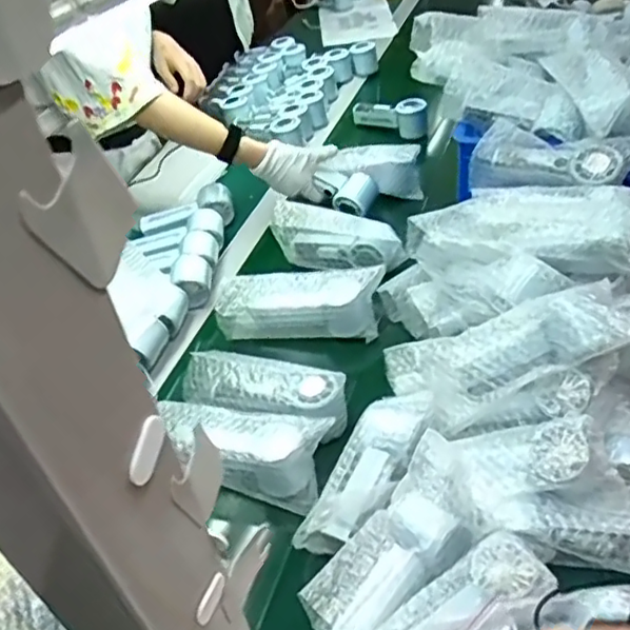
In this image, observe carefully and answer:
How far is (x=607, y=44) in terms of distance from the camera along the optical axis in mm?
860

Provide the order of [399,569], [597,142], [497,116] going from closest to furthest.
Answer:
1. [399,569]
2. [597,142]
3. [497,116]

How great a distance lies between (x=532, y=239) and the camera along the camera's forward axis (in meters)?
0.728

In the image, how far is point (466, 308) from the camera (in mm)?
773

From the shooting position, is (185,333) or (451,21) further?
(451,21)

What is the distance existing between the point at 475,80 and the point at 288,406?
50.1 cm

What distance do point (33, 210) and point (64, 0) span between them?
578 millimetres

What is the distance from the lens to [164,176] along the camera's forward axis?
111.0 cm

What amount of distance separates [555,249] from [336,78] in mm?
843

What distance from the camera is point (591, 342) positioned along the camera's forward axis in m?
0.608

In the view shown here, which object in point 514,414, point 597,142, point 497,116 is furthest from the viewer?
point 497,116

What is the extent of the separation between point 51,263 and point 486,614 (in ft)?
1.595

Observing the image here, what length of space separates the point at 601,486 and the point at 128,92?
0.777 meters

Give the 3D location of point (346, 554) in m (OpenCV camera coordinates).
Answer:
(0.028, 0.213, 0.579)

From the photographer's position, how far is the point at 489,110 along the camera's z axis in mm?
872

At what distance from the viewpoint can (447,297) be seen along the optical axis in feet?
2.602

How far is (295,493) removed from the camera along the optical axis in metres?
0.662

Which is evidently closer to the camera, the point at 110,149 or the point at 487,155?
the point at 487,155

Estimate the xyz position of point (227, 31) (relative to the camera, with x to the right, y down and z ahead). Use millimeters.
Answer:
(-206, -666, 1528)

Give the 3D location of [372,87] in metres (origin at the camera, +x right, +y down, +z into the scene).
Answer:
(0.129, -0.511, 1.467)

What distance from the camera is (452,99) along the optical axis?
893 millimetres

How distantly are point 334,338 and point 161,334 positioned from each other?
0.739ft

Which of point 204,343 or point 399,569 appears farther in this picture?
point 204,343
